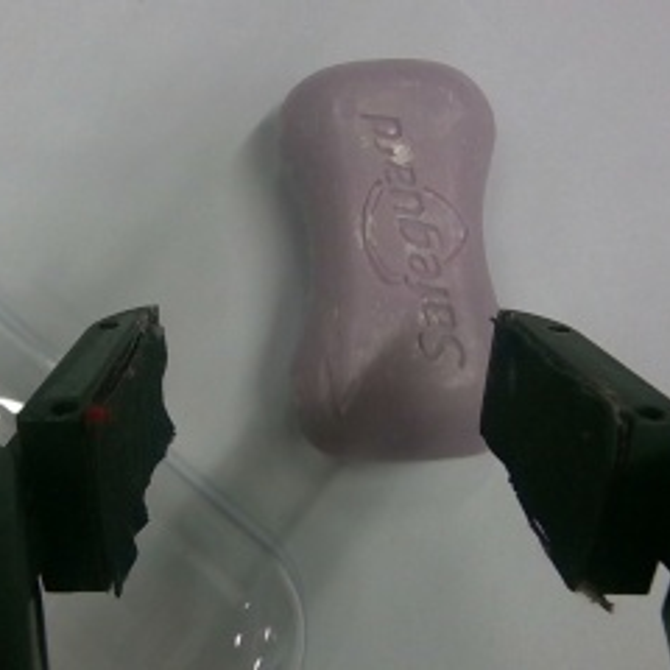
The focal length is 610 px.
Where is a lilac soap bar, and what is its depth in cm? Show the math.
Pixel: (386, 118)
Endpoints: (386, 62), (392, 455)
Span in the image = √((392 - 386)² + (455 - 62)²) = 393 px
True span ≈ 8.9 cm
Depth = focal length × true span / span in the image = 610 × 8.9 / 393 = 13.8 cm
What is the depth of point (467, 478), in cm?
15.0
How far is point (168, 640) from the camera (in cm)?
14.4
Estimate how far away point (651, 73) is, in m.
0.169
